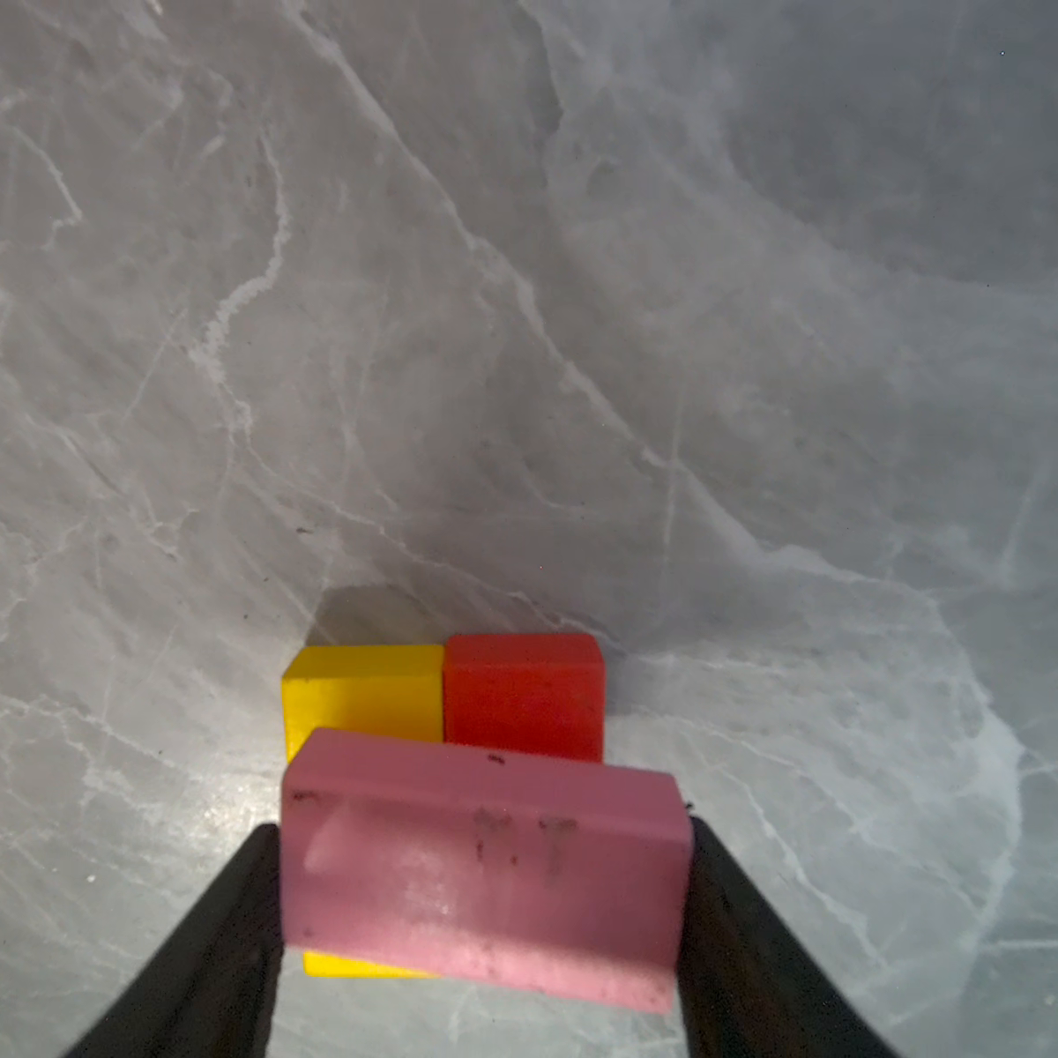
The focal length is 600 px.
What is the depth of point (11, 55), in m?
0.107
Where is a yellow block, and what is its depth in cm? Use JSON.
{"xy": [361, 690], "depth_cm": 10.9}
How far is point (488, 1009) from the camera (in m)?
0.138
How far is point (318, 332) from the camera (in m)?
0.114
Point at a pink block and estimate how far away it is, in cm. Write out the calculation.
Location: (480, 880)
Opposite edges: (281, 838), (685, 896)
Apparent span = √((685 - 281)² + (896 - 838)²) = 408 px
Physical span ≈ 5.9 cm
Depth = focal length × physical span / apparent span = 600 × 5.9 / 408 = 8.7 cm
